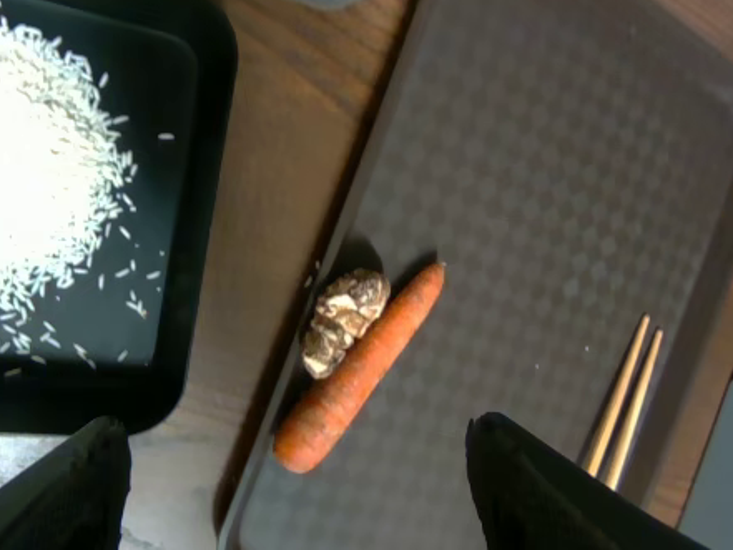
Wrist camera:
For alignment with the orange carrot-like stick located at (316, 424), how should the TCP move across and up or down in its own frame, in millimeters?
Right 9 mm, down 122 mm.
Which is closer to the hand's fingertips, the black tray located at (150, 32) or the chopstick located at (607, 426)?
The black tray.
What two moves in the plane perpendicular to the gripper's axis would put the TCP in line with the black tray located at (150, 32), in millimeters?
Left 68 mm, up 54 mm.
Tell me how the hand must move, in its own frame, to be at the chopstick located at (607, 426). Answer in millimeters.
Right 213 mm, down 199 mm, forward 210 mm.
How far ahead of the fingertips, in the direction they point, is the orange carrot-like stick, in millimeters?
132 mm.
